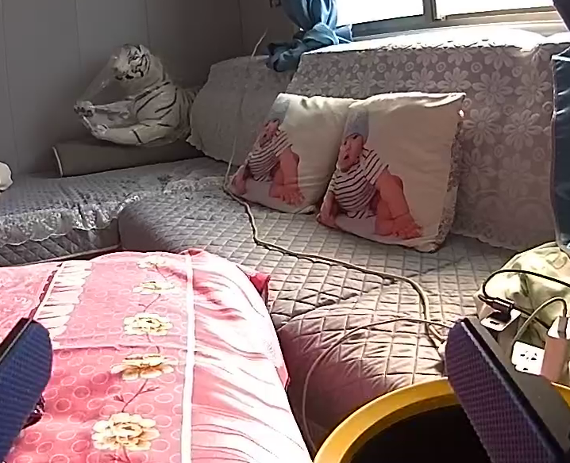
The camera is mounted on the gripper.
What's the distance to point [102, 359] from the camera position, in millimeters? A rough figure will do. 419 mm
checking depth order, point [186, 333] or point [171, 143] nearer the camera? point [186, 333]
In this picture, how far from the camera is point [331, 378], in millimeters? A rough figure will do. 659 mm
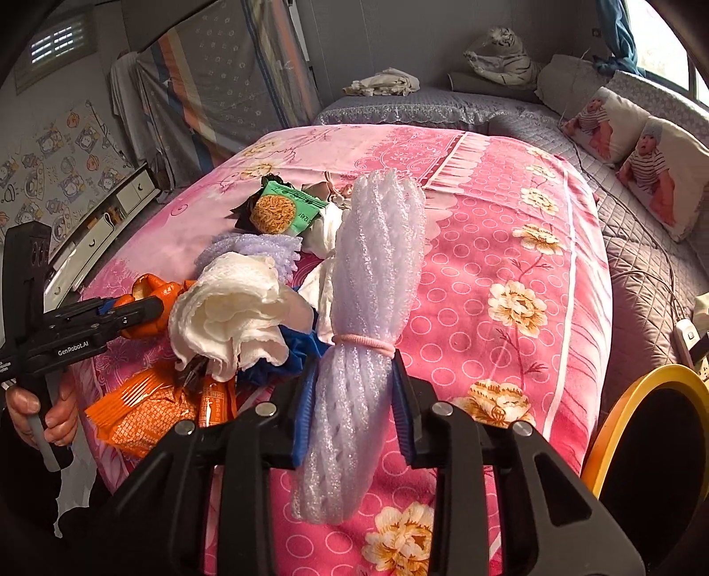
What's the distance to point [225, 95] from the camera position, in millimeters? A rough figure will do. 1559 mm
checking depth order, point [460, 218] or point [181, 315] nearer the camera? point [181, 315]
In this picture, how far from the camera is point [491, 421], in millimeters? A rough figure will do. 124 mm
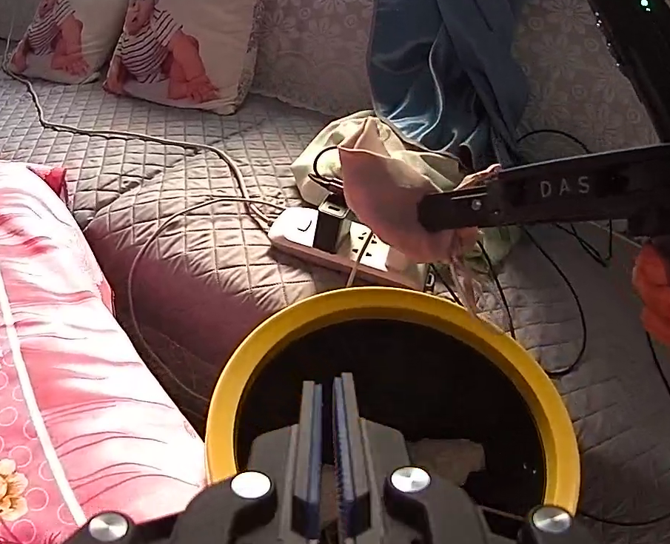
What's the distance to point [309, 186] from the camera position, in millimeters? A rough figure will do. 637 mm
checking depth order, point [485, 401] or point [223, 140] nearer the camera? point [485, 401]
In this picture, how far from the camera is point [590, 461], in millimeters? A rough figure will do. 397 mm
